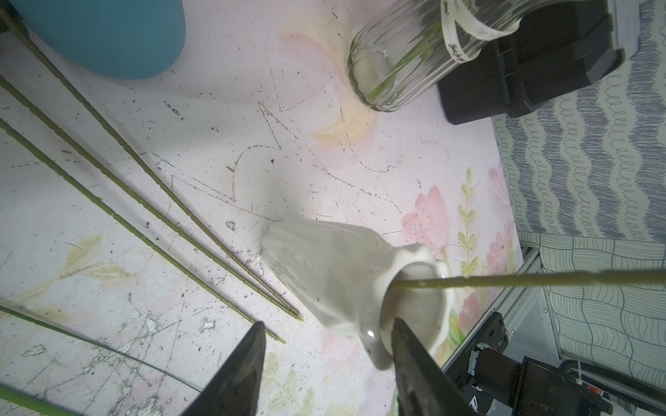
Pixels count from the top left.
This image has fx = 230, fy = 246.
* **the thorny stem near (137, 158) L-R distance from jaws:** left by 15.7 cm
* **tool tip to the thorny stem near (137, 158) along axis:** 12.5 cm
* **Fingers up or down in cam image for the thorny stem near (137, 158):** up
